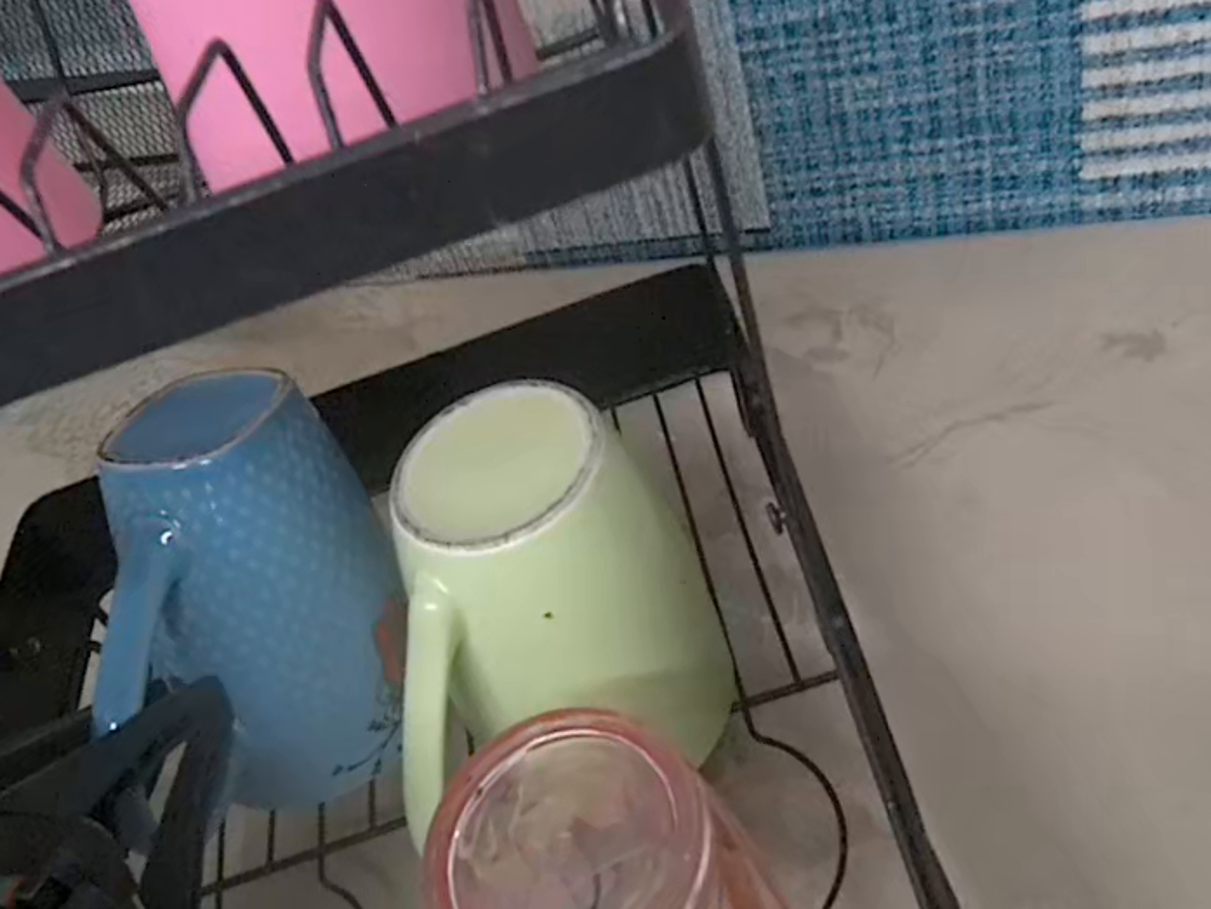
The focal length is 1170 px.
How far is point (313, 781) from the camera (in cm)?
35.8
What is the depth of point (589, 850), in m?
0.253
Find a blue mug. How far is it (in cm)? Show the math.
Position in the image: (254, 597)
Opposite edges: (248, 805), (255, 370)
Span in the image = sqrt((255 - 248)**2 + (805 - 370)**2) = 435 px
Actual span ~ 12.1 cm
Depth = focal length * actual span / span in the image = 1170 * 12.1 / 435 = 32.5 cm
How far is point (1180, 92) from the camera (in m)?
0.481
